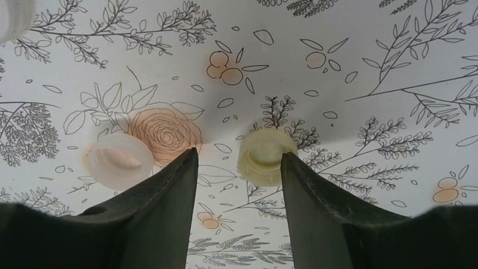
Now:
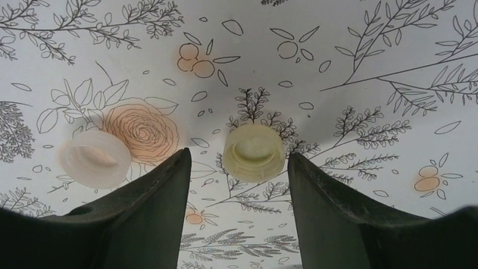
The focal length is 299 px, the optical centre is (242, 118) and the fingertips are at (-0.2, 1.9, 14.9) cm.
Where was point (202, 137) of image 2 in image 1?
[225, 143]
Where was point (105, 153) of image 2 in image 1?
[128, 156]
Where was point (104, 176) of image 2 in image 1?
[126, 178]
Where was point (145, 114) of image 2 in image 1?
[170, 119]
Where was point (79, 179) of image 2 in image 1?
[101, 180]
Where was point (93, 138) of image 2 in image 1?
[118, 140]
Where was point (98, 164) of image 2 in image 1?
[121, 166]
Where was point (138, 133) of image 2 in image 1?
[162, 137]
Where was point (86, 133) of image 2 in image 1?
[111, 136]
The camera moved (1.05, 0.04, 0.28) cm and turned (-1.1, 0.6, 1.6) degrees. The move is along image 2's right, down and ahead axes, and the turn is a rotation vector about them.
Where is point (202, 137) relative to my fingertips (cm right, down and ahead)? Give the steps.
Same point in image 1: (225, 143)
Lens distortion: small
With the camera's turn undone = (225, 143) rotated by (1.1, -0.6, -1.6) degrees = (223, 138)
Parallax in x = 223 - 202 = 21 px
Pixels from centre = 223 - 242 = -19 px
Depth = (focal length * move right - pixels from centre * move ahead) / parallax = (299 * 1.05 - (-19) * 0.28) / 21 = (313.95 - (-5.32)) / 21 = 319.27 / 21 = 15.2 cm
Right of the camera = (x - centre x) * depth / focal length = (202 - 242) * 15.2 / 299 = -2.0 cm
Down from the camera = (y - centre y) * depth / focal length = (137 - 118) * 15.2 / 299 = 1.0 cm
Offset = (right, down, depth) - fingertips = (-2.0, 1.0, 15.2) - (-0.2, 1.9, 14.9) = (-1.8, -0.9, 0.3) cm
Between the fingers? maybe
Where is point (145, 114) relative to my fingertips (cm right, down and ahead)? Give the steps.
Same point in image 1: (170, 119)
Lens distortion: small
With the camera's turn undone = (170, 119) rotated by (1.1, -0.6, -1.6) degrees = (167, 115)
Parallax in x = 167 - 145 = 22 px
Pixels from centre = 167 - 242 = -75 px
Depth = (focal length * move right - pixels from centre * move ahead) / parallax = (299 * 1.05 - (-75) * 0.28) / 22 = (313.95 - (-21)) / 22 = 334.95 / 22 = 15.2 cm
Right of the camera = (x - centre x) * depth / focal length = (145 - 242) * 15.2 / 299 = -4.9 cm
Down from the camera = (y - centre y) * depth / focal length = (114 - 118) * 15.2 / 299 = -0.2 cm
Offset = (right, down, depth) - fingertips = (-4.9, -0.2, 15.2) - (-0.2, 1.9, 14.9) = (-4.7, -2.1, 0.3) cm
Between the fingers? no
